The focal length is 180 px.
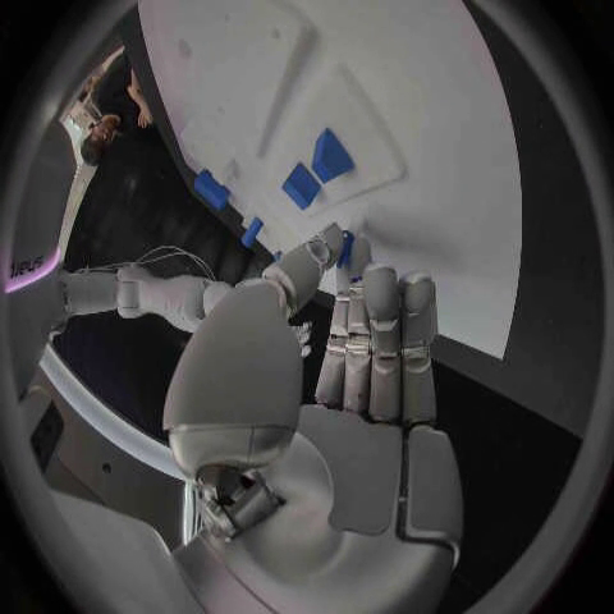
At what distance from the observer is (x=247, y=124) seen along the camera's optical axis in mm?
92

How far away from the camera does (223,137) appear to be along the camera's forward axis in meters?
0.120

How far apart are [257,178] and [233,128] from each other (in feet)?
0.186

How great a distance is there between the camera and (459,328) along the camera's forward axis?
0.413 ft

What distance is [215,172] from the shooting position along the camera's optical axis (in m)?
0.187

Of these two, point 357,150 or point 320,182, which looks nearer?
point 357,150

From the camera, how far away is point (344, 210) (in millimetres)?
124

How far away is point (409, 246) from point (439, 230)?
2.7cm

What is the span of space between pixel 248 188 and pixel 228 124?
3.56 inches

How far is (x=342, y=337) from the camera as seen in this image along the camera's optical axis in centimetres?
10.4

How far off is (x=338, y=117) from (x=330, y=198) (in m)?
0.052

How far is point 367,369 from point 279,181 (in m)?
0.138

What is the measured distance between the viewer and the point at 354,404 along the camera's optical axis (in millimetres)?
83

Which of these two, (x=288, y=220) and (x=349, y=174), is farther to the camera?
(x=288, y=220)

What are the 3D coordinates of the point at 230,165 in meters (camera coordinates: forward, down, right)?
(0.157, -0.125, -0.086)

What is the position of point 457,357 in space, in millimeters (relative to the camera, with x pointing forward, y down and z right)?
(187, 58, 209)

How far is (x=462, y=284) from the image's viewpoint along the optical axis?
0.304 feet

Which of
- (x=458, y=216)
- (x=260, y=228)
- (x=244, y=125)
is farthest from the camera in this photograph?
(x=260, y=228)

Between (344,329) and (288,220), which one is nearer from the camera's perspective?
(344,329)

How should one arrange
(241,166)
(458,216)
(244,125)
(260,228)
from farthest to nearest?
(260,228)
(241,166)
(244,125)
(458,216)

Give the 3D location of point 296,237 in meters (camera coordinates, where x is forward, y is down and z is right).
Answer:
(0.221, -0.073, -0.017)

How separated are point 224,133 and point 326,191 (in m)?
0.105

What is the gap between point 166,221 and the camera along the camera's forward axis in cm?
75.9
